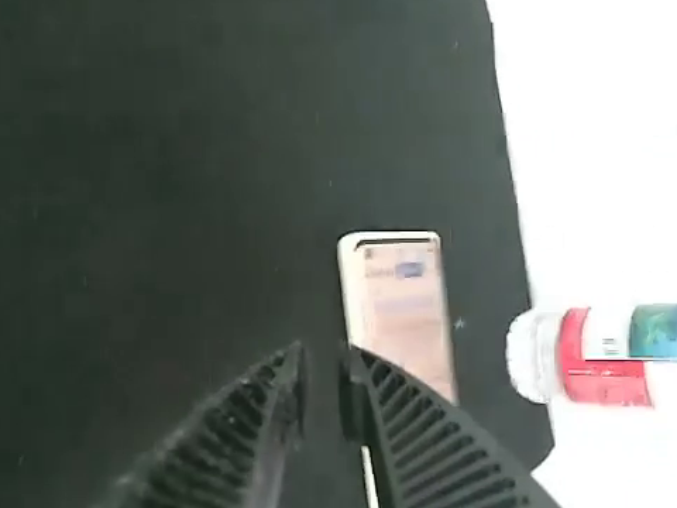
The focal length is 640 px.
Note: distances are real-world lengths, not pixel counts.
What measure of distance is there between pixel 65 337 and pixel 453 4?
300 mm

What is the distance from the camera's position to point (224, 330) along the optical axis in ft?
0.80

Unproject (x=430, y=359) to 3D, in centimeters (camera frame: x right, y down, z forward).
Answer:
(5.0, 5.7, 34.0)

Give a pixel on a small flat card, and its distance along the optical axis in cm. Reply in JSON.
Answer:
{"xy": [395, 306], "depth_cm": 32.1}

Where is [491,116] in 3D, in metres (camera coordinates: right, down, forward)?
(0.101, -0.090, 0.417)

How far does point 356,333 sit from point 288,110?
0.10 m

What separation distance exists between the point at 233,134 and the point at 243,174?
0.051ft

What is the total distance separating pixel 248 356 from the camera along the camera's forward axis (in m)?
0.25

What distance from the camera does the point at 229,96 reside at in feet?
0.83

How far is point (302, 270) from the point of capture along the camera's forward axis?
276mm

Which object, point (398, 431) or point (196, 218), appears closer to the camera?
point (398, 431)

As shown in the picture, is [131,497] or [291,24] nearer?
[131,497]

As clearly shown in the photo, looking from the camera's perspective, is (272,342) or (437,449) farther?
(272,342)

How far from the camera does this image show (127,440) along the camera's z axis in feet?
0.70

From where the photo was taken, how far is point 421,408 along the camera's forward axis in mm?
110

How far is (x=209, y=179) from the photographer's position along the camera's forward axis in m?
0.24

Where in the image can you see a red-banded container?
(622, 352)

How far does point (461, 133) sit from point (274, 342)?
0.19 m

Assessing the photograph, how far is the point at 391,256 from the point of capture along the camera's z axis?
0.32 m
